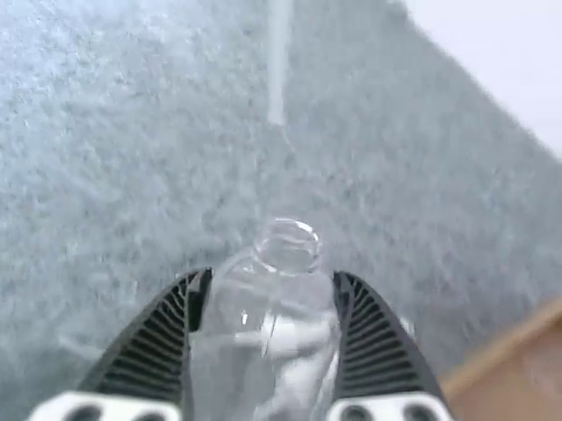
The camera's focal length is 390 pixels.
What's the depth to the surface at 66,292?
approximately 219 millimetres

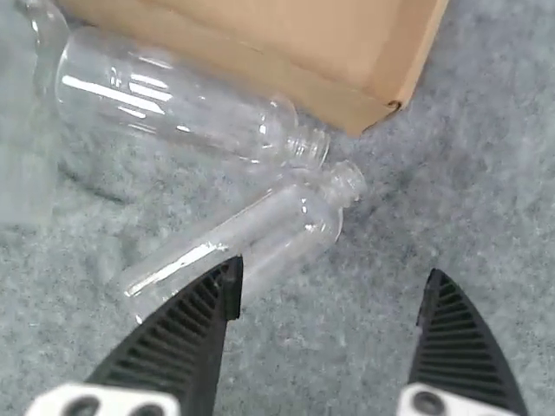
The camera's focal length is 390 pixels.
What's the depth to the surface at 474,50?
approximately 208 millimetres

